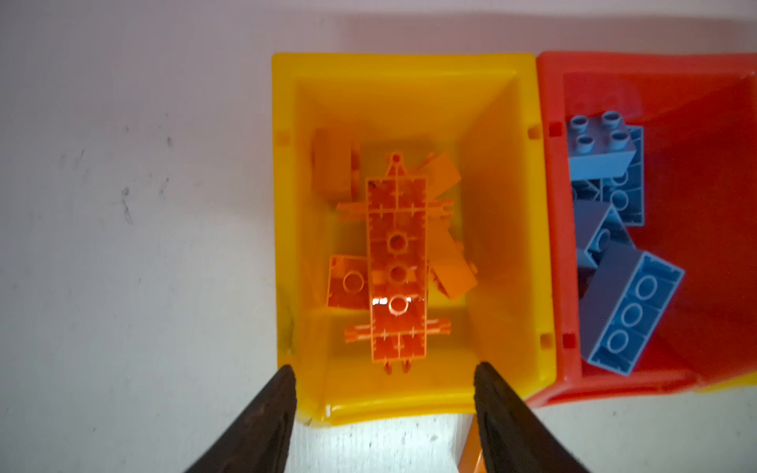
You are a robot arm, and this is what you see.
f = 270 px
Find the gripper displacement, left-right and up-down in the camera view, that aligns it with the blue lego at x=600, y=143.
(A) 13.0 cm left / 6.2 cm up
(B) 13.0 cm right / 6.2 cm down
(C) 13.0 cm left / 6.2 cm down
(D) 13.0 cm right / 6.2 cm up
(D) 13.0 cm right / 6.2 cm up
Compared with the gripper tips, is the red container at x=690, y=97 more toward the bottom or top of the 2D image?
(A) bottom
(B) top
(B) top
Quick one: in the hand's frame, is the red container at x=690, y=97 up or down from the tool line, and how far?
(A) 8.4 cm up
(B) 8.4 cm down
(A) 8.4 cm up
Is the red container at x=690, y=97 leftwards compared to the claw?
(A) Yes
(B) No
(B) No
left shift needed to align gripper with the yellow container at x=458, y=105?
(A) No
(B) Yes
(A) No
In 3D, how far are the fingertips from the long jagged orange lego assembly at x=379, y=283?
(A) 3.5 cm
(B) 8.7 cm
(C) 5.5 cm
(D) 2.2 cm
(C) 5.5 cm
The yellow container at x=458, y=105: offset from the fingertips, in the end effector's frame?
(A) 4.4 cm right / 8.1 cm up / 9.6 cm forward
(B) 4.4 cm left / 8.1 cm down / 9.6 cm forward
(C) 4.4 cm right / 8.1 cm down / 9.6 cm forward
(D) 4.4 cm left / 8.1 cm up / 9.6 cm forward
(A) 4.4 cm right / 8.1 cm up / 9.6 cm forward
